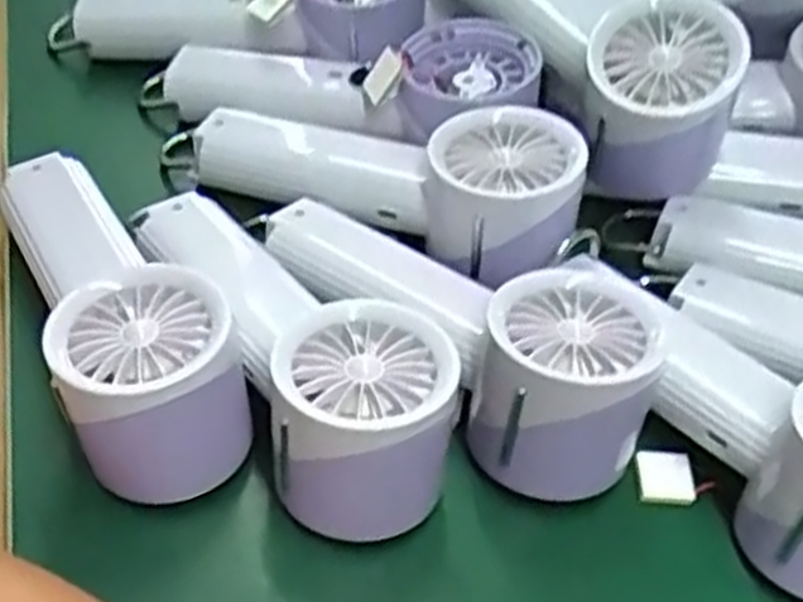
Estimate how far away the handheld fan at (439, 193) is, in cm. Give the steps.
Opposite edges: (193, 179), (587, 179)
Actual span ≈ 17.4 cm
Apparent span = 587 - 193 = 394 px
Focal length ≈ 990 px
Depth = focal length * actual span / apparent span = 990 * 17.4 / 394 = 43.7 cm
